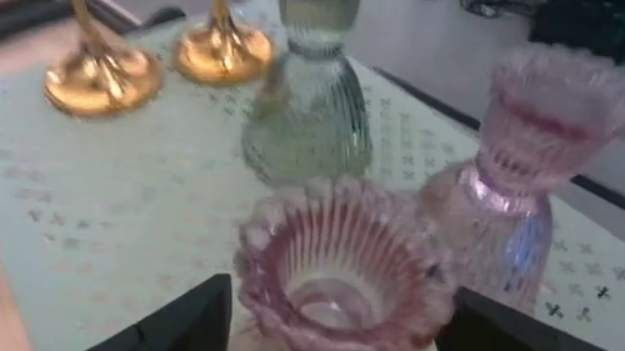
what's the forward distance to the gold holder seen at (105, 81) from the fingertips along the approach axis 144 millimetres.
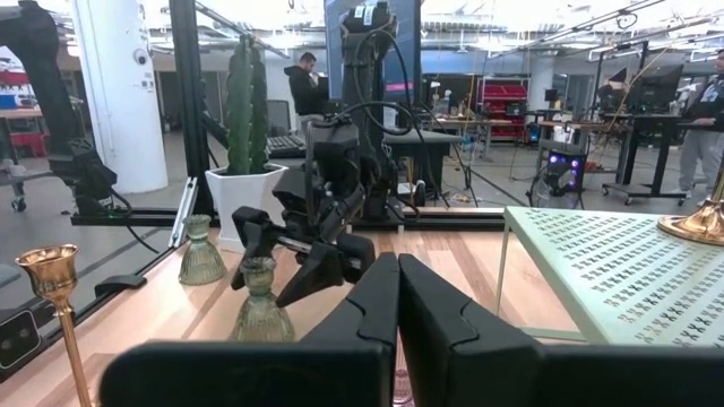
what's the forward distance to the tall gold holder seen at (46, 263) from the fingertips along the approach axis 110 millimetres.
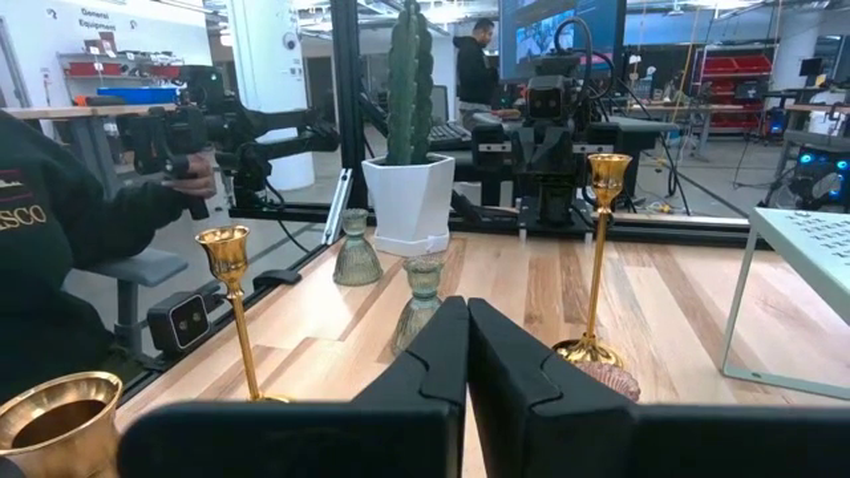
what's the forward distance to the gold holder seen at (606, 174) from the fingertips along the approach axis 239 millimetres.
